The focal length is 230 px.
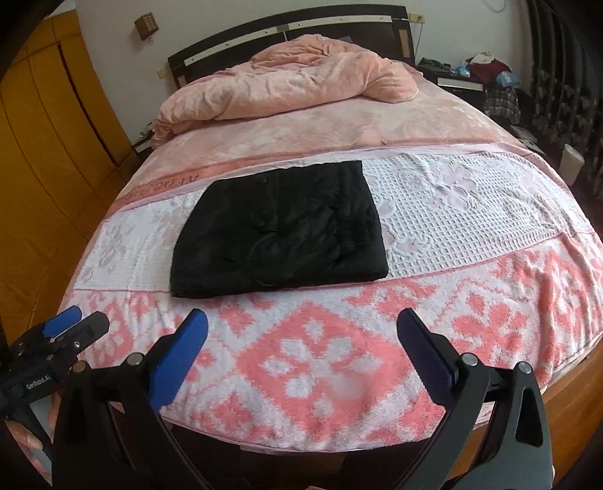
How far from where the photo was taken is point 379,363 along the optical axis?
0.241 metres

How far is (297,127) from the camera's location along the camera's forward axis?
2.315 ft

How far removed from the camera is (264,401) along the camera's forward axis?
0.237 meters

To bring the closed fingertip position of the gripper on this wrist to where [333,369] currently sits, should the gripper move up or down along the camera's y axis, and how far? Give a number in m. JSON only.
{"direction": "down", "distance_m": 0.110}

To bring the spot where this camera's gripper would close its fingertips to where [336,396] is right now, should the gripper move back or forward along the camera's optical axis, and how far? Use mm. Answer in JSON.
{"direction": "forward", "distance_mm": 97}

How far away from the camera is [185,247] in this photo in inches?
13.48

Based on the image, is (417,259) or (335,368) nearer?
(335,368)

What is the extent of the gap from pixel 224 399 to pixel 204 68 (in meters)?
2.052

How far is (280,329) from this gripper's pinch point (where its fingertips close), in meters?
0.192

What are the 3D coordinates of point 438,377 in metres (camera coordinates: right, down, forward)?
(0.051, 0.049, 0.067)

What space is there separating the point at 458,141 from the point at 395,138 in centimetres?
19.0

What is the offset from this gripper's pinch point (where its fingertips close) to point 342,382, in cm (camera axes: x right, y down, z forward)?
(4.5, 12.2, 10.7)

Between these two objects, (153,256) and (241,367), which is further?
(153,256)

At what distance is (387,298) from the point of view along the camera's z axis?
0.294 meters

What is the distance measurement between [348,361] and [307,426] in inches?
3.71

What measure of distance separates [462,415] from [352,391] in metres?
0.220

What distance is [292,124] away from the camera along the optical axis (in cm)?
73.5

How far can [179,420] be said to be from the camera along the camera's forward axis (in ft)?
0.755

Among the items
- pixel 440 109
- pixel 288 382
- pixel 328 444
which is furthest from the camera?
pixel 440 109

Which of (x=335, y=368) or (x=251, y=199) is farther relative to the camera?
(x=251, y=199)

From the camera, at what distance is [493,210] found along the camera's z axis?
1.082 feet

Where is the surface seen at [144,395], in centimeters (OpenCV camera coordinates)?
(-5.1, 4.8, 5.0)

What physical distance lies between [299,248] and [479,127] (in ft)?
2.539

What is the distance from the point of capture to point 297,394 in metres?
0.238

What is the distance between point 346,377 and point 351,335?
0.055m

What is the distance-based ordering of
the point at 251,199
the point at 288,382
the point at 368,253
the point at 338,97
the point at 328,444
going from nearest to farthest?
1. the point at 328,444
2. the point at 288,382
3. the point at 368,253
4. the point at 251,199
5. the point at 338,97

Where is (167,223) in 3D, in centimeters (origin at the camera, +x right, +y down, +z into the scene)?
(-34.6, -6.1, 52.0)
